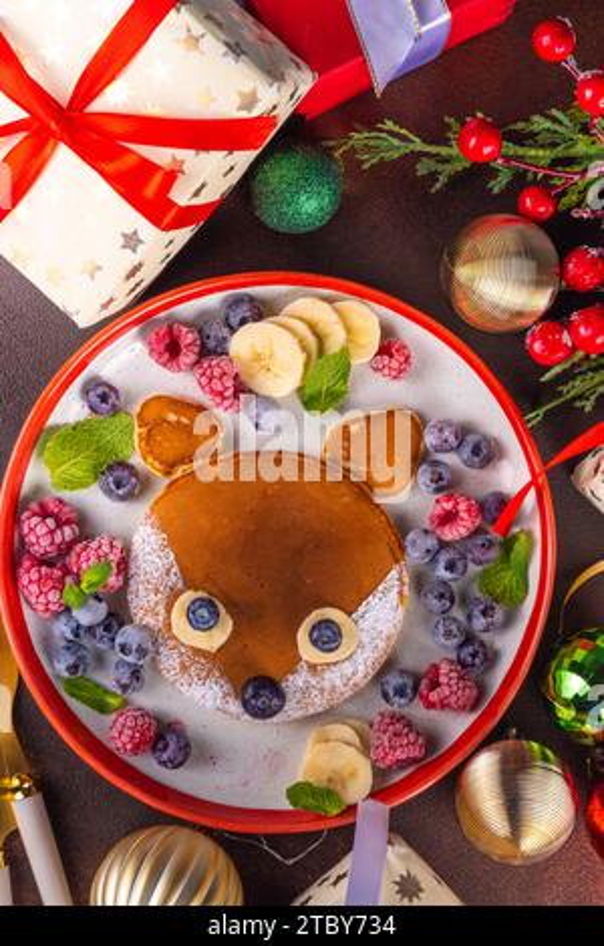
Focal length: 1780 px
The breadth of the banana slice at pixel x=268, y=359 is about 3 centimeters.
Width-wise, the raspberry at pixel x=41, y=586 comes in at 2 centimeters.
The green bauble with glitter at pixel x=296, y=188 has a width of 4 centimeters.
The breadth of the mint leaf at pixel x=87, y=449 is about 2 centimeters.
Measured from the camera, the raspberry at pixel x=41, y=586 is 72 centimeters away.
